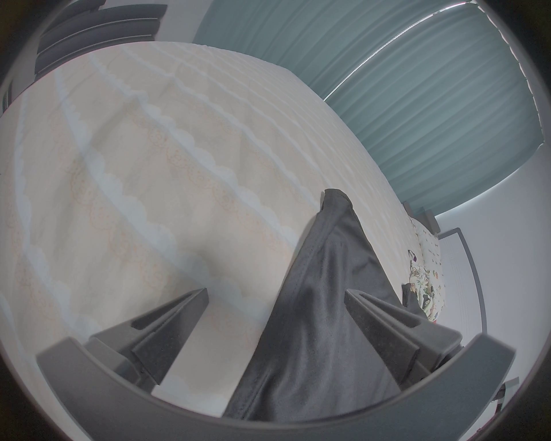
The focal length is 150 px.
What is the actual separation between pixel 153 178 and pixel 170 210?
0.03 meters

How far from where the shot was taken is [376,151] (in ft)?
3.70

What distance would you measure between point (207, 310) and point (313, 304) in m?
0.09

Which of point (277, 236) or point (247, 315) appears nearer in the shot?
point (247, 315)

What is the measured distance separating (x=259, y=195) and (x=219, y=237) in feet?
0.19

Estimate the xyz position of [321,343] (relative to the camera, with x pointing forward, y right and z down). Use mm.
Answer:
(109, 43, 113)

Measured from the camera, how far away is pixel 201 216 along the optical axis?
0.10 m

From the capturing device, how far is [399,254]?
15.39 inches

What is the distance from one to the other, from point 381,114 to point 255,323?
60.62 inches

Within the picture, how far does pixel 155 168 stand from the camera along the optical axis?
0.09 metres

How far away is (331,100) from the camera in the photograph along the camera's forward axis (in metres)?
1.01

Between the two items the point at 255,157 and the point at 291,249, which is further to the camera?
the point at 255,157

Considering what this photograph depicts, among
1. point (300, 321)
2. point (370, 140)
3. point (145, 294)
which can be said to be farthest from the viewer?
point (370, 140)

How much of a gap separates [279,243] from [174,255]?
8.6 cm

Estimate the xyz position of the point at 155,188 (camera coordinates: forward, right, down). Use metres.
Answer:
(0.090, -0.087, -0.023)

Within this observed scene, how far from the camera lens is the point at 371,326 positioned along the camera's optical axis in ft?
0.19

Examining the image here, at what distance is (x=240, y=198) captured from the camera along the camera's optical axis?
0.428ft

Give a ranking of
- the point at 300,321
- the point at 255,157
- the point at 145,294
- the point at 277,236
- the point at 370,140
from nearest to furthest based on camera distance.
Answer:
the point at 145,294
the point at 300,321
the point at 277,236
the point at 255,157
the point at 370,140

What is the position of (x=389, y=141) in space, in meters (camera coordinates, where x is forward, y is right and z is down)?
(1.017, 1.011, -0.694)

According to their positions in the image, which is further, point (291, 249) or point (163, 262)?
point (291, 249)

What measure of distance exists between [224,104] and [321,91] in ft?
4.29

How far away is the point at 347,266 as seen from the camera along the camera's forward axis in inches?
6.82

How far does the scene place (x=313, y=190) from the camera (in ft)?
0.68
